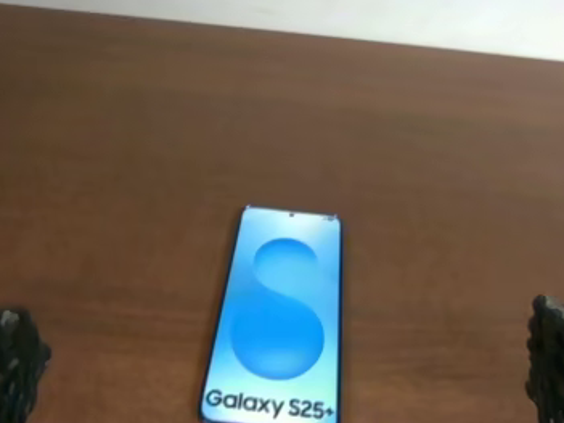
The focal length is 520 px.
1. sideways offset the phone at (x=269, y=394) vs gripper
Roughly is fine. Write numbers in words.
left: one centimetre
2. Gripper vs the phone at (x=269, y=394) in the camera picture: move up or move down to point straight at it?
down
